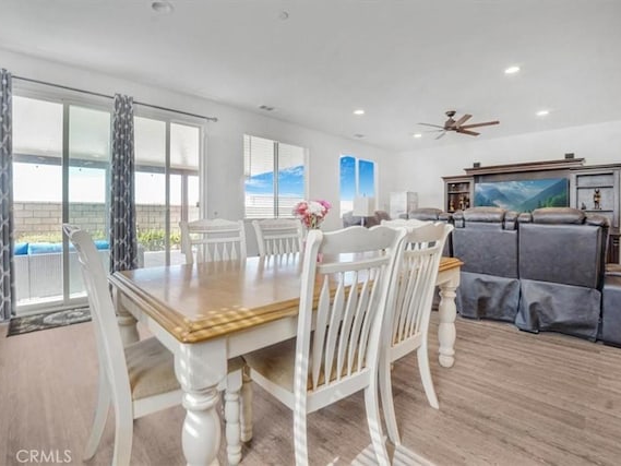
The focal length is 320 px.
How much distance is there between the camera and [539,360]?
2.39 m

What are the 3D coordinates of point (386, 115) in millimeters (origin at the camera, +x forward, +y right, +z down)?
(5233, 1227, -1909)

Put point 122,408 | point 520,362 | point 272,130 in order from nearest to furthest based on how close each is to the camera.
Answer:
point 122,408
point 520,362
point 272,130

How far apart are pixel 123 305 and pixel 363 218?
4969 millimetres

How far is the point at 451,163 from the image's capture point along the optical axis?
750cm

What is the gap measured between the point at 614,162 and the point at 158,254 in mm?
7513

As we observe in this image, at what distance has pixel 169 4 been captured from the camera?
2.41 metres

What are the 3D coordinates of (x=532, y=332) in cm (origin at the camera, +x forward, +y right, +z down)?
(294, 198, 89)

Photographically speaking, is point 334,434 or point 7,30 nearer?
point 334,434

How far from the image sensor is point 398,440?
1482 millimetres

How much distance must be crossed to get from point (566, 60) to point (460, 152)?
13.2ft

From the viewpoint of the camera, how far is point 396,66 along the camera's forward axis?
3.51 m

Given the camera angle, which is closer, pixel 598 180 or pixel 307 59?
pixel 307 59

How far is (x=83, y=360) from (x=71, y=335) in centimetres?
64

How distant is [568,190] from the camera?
5.92m

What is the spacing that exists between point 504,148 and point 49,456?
7976 millimetres

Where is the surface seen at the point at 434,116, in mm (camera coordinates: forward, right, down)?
(5266, 2006, -1893)

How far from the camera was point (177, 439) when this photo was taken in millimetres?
1488

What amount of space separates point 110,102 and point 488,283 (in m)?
4.53

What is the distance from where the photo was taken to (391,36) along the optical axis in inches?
115

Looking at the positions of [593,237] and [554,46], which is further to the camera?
[554,46]

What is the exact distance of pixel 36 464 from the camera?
4.25 feet

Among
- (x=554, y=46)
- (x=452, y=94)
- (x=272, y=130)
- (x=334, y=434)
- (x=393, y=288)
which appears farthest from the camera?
(x=272, y=130)
